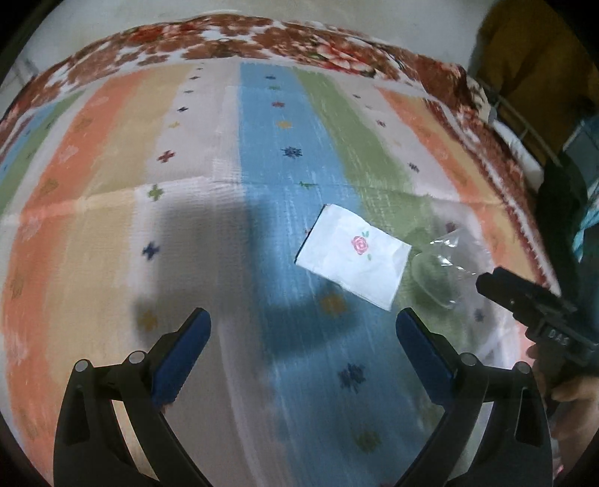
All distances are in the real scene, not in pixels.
[INFO] Euclidean distance pixel 143,231 to pixel 448,202: 38.4 centimetres
[INFO] pixel 143,231 distance from viewpoint: 16.3 centimetres
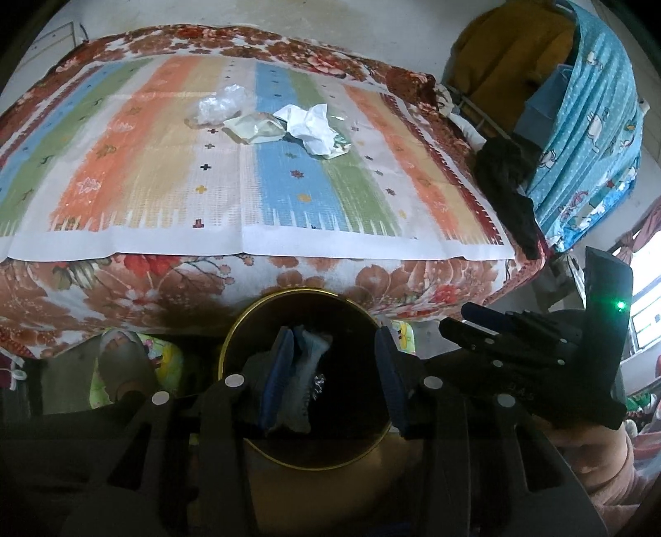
[INFO] Euclidean distance pixel 336,483 to pixel 428,228: 45.4 centimetres
[INFO] pixel 533,290 distance from viewpoint: 189.6 centimetres
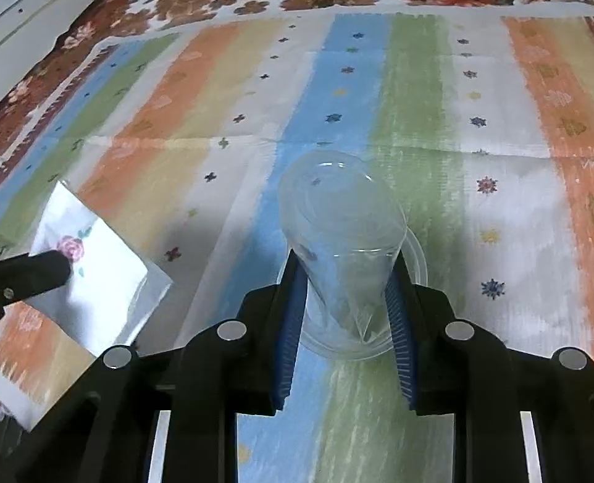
[INFO] Euclidean distance pixel 209,453 to pixel 343,417: 25.4 centimetres
[INFO] pixel 248,436 distance from viewpoint: 28.5 centimetres
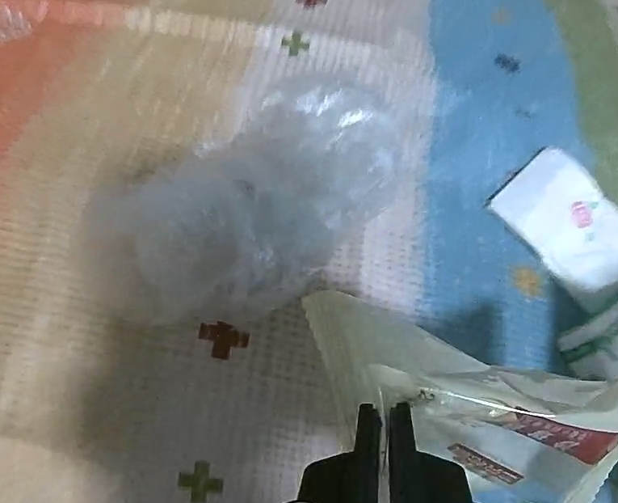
[INFO] Euclidean distance pixel 190,108 to pixel 78,431: 16.3 centimetres
[INFO] pixel 288,4 distance from viewpoint: 29.9 centimetres
